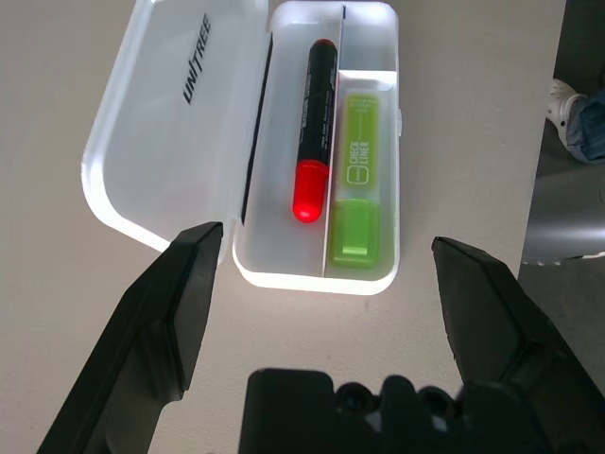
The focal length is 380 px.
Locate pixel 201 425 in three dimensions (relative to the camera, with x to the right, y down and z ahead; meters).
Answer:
(-0.047, 0.094, 0.177)

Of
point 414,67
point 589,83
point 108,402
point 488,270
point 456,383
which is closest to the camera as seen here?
point 108,402

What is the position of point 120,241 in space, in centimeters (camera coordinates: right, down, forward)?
(-10.5, 0.7, 21.7)

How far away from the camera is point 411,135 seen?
228mm

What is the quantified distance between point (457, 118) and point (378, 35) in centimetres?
7.9

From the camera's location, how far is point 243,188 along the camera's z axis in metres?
0.210

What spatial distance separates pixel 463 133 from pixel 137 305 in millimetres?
212

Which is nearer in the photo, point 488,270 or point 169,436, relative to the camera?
point 488,270

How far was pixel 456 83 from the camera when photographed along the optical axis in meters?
0.240

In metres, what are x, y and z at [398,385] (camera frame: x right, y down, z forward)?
(0.017, 0.027, 0.063)

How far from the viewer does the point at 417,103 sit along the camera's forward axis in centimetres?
23.7

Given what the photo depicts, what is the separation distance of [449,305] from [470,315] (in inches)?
0.42

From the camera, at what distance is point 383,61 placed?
243 mm

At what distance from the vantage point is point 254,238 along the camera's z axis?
20.7cm

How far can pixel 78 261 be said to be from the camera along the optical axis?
21.5 centimetres

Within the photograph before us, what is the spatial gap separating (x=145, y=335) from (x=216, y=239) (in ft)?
0.152

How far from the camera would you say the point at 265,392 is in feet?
0.201

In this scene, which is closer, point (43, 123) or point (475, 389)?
point (475, 389)

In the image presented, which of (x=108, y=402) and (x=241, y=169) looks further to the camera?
(x=241, y=169)

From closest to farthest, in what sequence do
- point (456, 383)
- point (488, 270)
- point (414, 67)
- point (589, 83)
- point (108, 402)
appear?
point (108, 402) → point (488, 270) → point (456, 383) → point (414, 67) → point (589, 83)

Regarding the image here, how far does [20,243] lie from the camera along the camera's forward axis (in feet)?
0.734

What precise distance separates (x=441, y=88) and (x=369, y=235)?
12.1cm

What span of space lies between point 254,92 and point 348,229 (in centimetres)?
10.9
